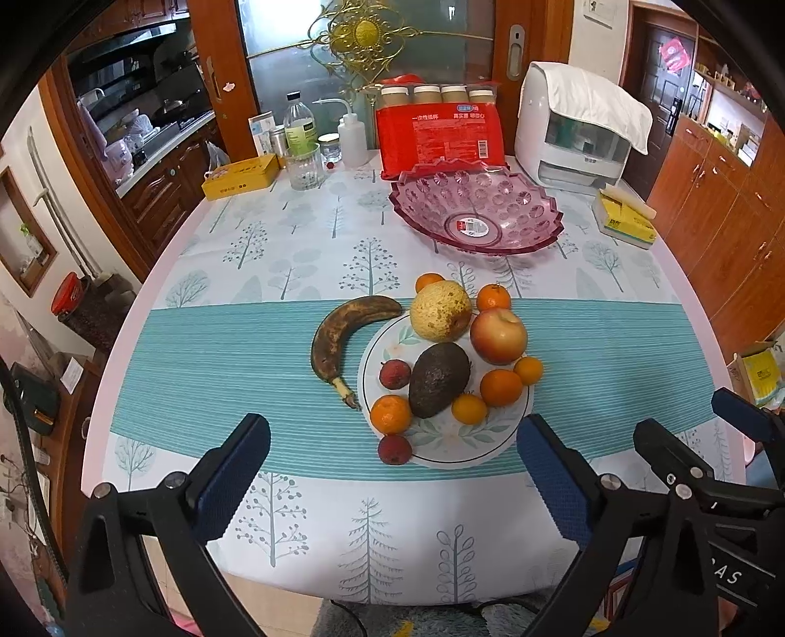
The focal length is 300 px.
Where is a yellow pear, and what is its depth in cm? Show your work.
Pixel: (440, 309)
Edge pixels: (409, 311), (472, 311)
Span in the image = 472 − 409 = 63 px
True span ≈ 7.1 cm
Distance = focal length × true span / span in the image = 300 × 7.1 / 63 = 33.8 cm
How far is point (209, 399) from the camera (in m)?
0.329
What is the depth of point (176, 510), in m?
0.052
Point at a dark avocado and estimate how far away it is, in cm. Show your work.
Pixel: (437, 380)
Edge pixels: (409, 405), (464, 351)
Span in the image = √((464 − 409)² + (405 − 351)²) = 77 px
True span ≈ 7.8 cm
Distance = focal length × true span / span in the image = 300 × 7.8 / 77 = 30.4 cm
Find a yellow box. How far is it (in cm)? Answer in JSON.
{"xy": [240, 176], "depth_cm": 57.3}
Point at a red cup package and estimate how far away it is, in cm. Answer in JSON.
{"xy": [442, 132], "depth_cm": 50.8}
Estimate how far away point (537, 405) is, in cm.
31.0
